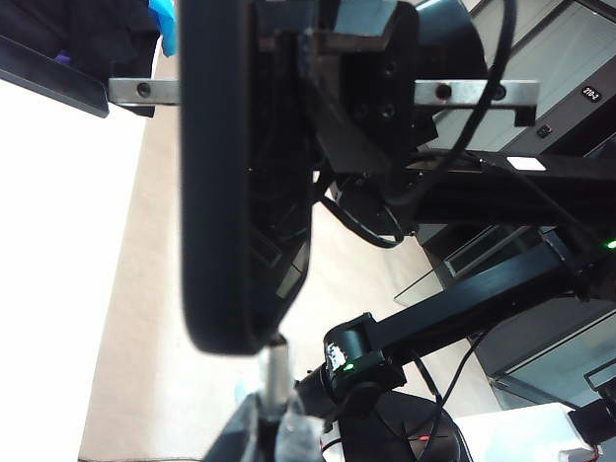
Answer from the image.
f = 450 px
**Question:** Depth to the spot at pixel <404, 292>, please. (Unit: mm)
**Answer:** Approx. 3038 mm.

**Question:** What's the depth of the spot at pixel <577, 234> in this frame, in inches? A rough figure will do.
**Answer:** Approx. 15 in.

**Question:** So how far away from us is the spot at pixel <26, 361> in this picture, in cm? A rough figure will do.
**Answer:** Approx. 36 cm.

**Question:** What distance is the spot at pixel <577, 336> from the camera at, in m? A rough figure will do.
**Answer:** Approx. 2.72 m.

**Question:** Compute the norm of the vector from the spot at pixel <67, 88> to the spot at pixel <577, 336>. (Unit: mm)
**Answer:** Approx. 2999 mm.

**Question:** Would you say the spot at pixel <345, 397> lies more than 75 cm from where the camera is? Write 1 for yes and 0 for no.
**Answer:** 0

